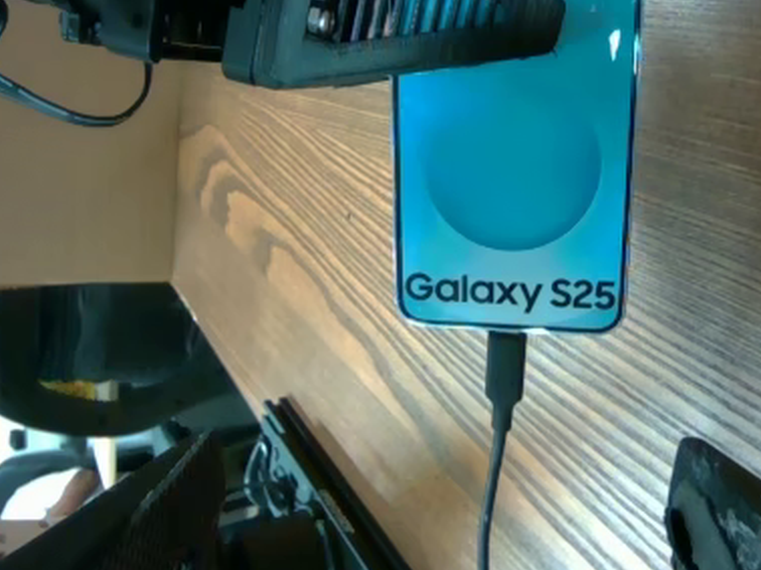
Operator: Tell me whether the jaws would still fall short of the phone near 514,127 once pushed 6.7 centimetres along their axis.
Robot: Yes.
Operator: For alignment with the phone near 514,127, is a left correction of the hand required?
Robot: No.
